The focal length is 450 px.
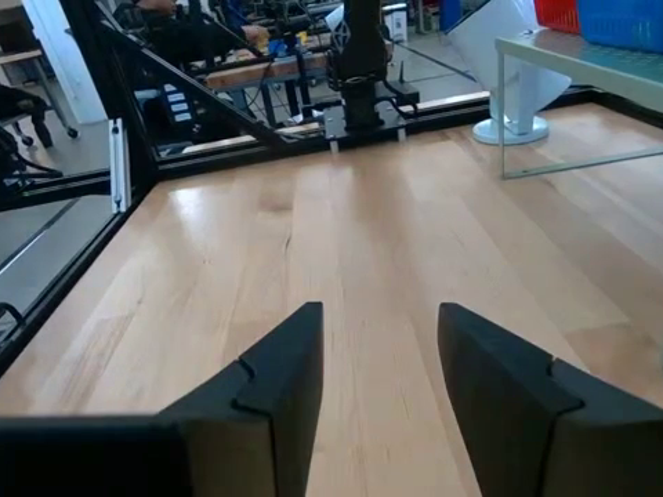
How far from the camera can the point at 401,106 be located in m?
0.73

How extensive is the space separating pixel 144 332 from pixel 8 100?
12.831 feet

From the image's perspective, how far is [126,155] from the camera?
0.68m

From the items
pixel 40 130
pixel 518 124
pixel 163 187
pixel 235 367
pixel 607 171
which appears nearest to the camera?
pixel 235 367

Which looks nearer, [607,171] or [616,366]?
[616,366]

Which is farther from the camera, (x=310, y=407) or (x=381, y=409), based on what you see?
(x=381, y=409)

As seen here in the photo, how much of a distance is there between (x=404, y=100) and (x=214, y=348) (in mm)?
520

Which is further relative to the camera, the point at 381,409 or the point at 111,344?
the point at 111,344

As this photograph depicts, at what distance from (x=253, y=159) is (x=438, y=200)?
351mm

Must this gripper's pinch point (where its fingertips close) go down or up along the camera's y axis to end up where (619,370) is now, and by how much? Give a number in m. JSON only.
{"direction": "down", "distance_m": 0.054}

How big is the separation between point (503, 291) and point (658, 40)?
0.616 ft

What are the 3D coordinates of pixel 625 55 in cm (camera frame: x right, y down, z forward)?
(18.9, -12.4, 28.0)

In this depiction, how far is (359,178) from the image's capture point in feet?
1.94

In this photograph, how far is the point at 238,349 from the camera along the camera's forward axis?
33.6cm

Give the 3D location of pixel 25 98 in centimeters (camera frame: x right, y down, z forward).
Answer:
(-230.9, -113.2, 342.4)

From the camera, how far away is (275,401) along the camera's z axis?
2.43 inches

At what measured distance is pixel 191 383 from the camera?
315 millimetres

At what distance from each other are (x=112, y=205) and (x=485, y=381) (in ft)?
2.19

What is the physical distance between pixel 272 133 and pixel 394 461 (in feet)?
1.92

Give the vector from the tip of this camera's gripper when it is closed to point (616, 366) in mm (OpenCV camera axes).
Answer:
(155, 52, 150)

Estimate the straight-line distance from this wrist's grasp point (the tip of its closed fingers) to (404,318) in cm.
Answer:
23.0

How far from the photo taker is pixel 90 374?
1.127 ft

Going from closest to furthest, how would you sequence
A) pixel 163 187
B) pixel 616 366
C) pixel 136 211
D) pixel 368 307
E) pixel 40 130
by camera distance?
pixel 616 366 < pixel 368 307 < pixel 136 211 < pixel 163 187 < pixel 40 130

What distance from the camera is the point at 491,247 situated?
0.39 m

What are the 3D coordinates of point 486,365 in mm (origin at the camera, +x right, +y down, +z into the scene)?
(27, 21, 78)

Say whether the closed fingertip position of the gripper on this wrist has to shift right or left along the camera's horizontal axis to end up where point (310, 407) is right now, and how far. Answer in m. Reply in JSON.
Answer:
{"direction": "left", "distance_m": 0.018}

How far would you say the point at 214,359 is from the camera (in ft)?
1.09
